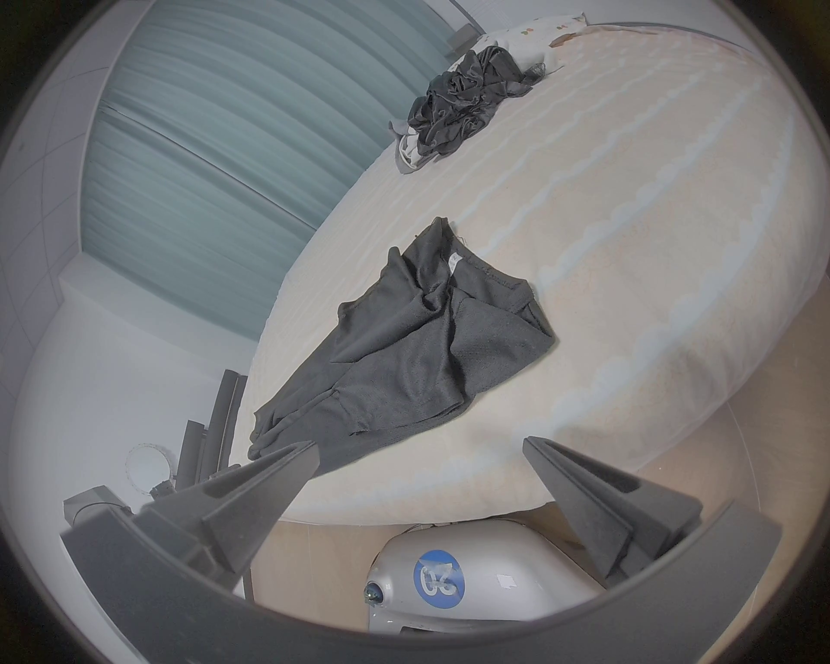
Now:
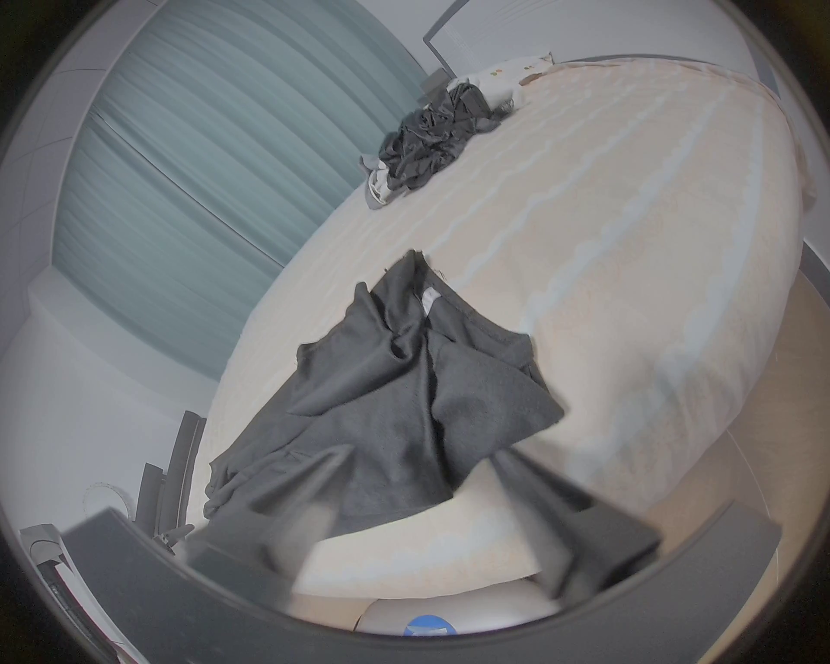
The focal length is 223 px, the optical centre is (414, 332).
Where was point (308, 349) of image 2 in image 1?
[347, 307]
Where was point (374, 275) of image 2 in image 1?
[406, 240]
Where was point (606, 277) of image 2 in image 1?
[608, 257]
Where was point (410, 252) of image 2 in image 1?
[437, 219]
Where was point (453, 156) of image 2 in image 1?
[483, 121]
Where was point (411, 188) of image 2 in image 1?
[442, 154]
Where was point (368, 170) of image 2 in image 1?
[398, 135]
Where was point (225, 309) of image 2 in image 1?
[260, 272]
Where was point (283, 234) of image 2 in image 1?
[313, 197]
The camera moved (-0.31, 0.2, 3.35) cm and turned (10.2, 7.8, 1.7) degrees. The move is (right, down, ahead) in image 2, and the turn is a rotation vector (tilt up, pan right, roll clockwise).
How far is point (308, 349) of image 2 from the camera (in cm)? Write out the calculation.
Same point in image 1: (347, 307)
Lens distortion: small
With the camera's turn undone = (347, 307) rotated by (-10.2, -7.8, -1.7) degrees = (312, 349)
Parallax in x = 312 − 308 = 4 px, too small to triangulate
Depth ≈ 26.0 cm
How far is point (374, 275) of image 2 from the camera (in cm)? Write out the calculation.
Same point in image 1: (406, 240)
Lens distortion: small
With the camera's turn undone = (406, 240) rotated by (-10.2, -7.8, -1.7) degrees = (374, 283)
Parallax in y = 283 − 275 = 8 px, too small to triangulate
Depth ≈ 29.4 cm
